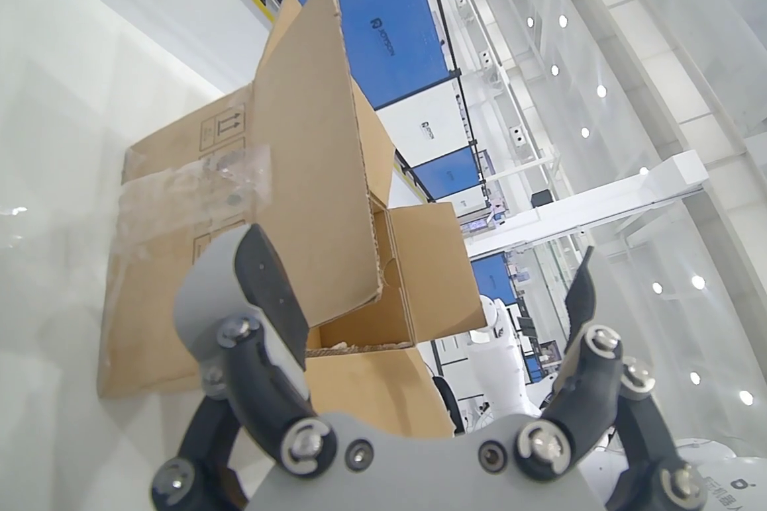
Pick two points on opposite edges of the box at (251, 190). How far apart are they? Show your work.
Physical span ≈ 43.5 cm
Endpoints: (122, 174), (454, 215)
Span in pixels = √((454 − 122)² + (215 − 174)²) = 335 px
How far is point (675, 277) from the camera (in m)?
5.157
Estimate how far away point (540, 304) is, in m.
6.623
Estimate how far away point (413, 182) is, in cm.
451.4
